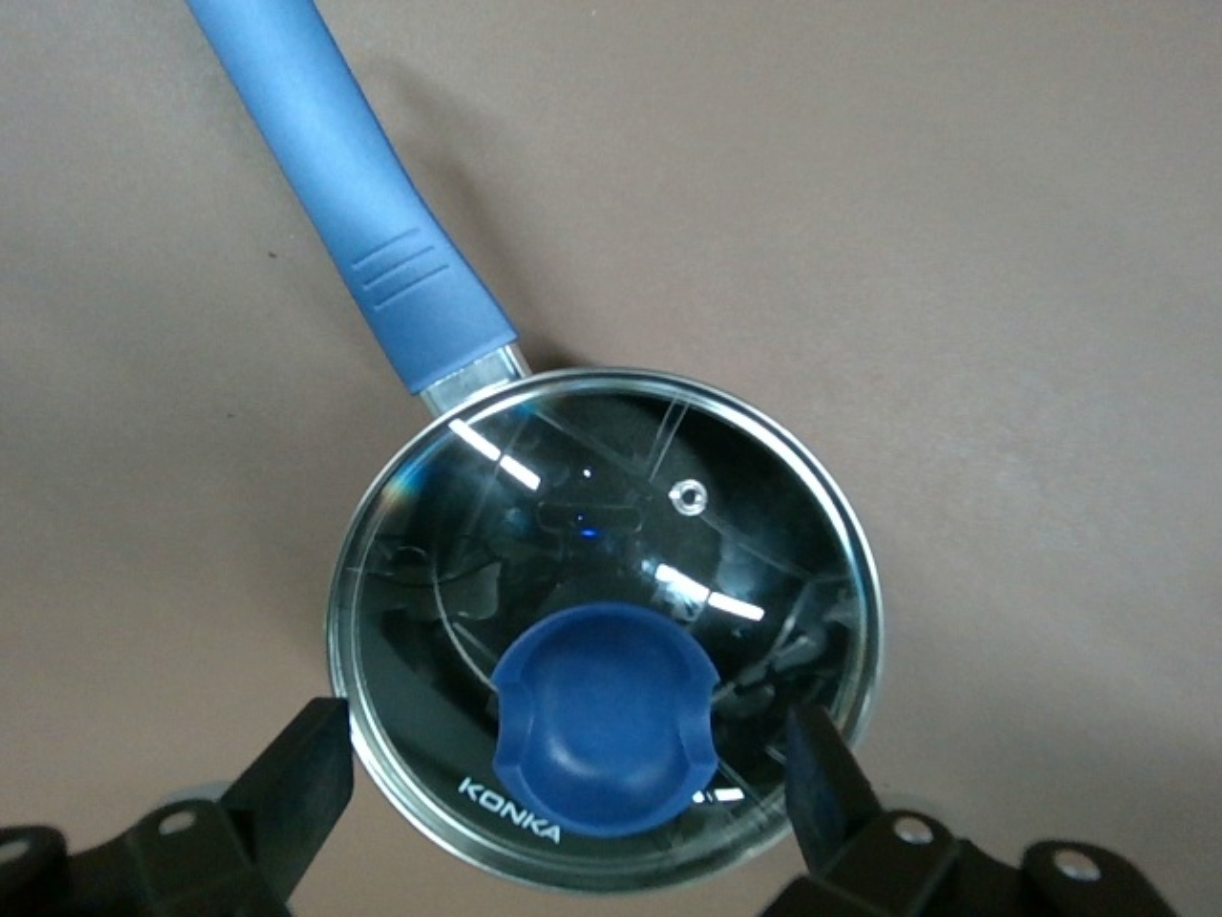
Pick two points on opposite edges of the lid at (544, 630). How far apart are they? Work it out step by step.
True span ≈ 16.6 cm
Opposite edges: (329, 630), (881, 630)
Apparent span = 881 − 329 = 552 px
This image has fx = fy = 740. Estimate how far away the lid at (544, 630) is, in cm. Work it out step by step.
Depth = focal length × true span ÷ apparent span = 740 × 16.6 ÷ 552 = 22.3 cm
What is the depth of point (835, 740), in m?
0.132
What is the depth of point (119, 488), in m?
0.303
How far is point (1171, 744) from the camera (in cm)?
32.6
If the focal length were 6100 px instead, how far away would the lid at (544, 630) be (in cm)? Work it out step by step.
Depth = focal length × true span ÷ apparent span = 6100 × 16.6 ÷ 552 = 183.4 cm
